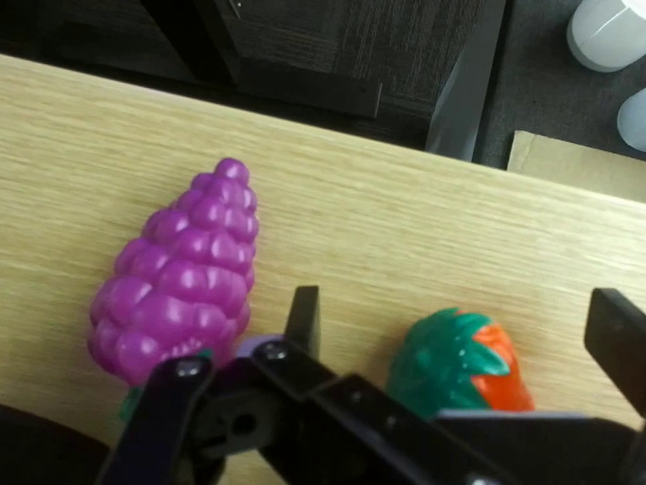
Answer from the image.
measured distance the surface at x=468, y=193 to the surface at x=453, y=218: 11 mm.
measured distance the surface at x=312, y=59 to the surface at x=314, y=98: 113 mm.
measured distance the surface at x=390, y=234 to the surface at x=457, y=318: 46 mm.
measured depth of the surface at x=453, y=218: 184 mm.
